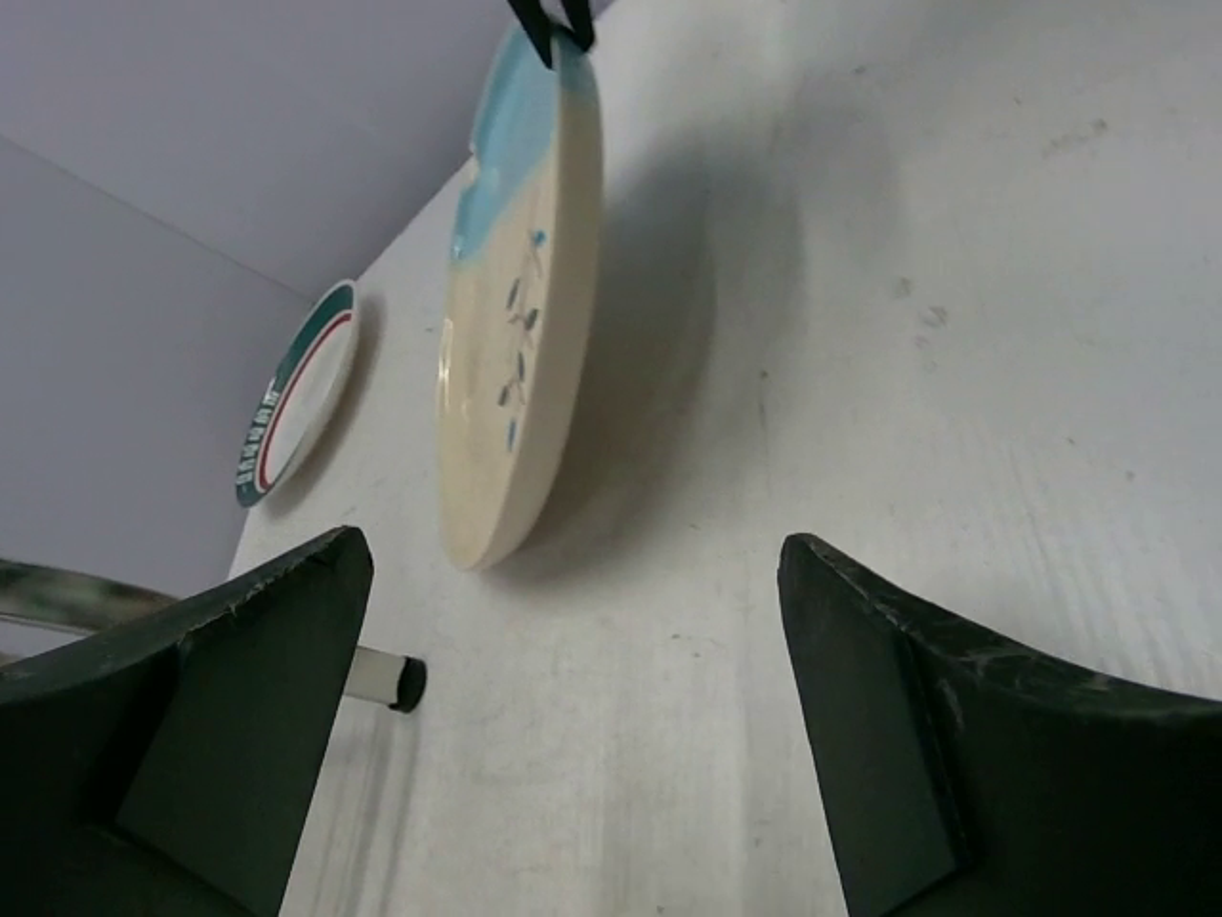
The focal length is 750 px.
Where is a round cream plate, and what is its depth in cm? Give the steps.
Pixel: (298, 402)
Edges: (247, 505), (354, 291)
Span in the image = sqrt((354 - 247)^2 + (505 - 291)^2) = 239 px
Real span: about 18.9 cm
Depth = focal length * real span / span in the image = 750 * 18.9 / 239 = 59.3 cm
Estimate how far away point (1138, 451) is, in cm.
14.7
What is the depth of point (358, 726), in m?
0.35
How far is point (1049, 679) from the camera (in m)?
0.07
